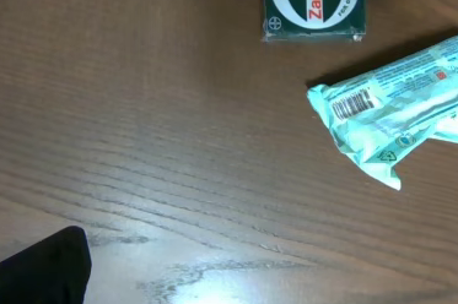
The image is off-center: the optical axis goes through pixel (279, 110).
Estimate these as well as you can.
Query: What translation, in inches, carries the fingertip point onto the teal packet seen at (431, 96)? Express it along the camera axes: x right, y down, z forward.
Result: (3.6, -1.7, 5.7)
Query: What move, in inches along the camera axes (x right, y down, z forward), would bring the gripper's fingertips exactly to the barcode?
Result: (1.8, -1.5, 5.9)
